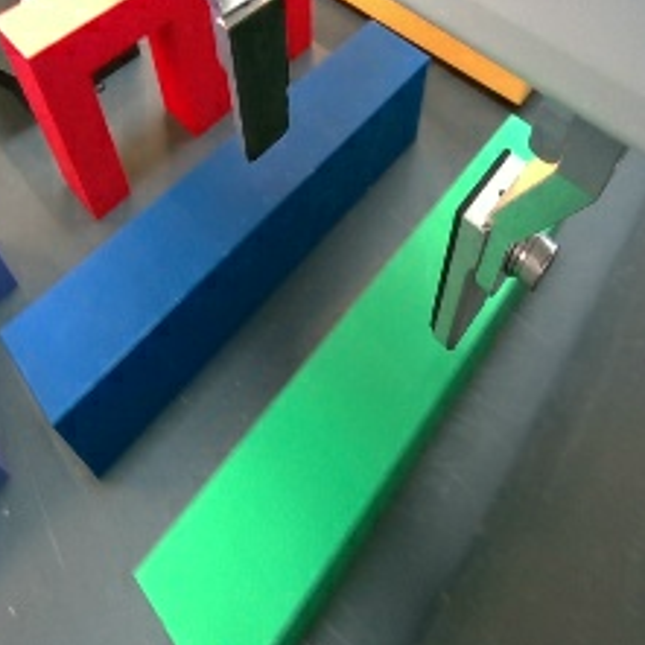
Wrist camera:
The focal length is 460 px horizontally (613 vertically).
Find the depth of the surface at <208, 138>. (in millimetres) 248 mm
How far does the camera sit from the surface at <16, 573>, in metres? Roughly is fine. 0.16 m
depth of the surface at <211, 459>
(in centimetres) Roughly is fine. 17 cm
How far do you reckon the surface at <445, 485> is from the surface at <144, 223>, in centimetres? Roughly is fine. 14 cm
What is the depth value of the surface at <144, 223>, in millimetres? 173 mm
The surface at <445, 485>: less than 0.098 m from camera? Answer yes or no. No
